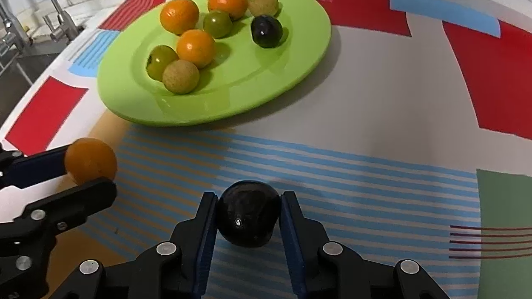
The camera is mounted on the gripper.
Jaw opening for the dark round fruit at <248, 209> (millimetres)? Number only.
26
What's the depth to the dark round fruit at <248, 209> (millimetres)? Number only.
103
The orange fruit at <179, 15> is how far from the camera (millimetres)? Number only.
229
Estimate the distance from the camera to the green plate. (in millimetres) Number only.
194
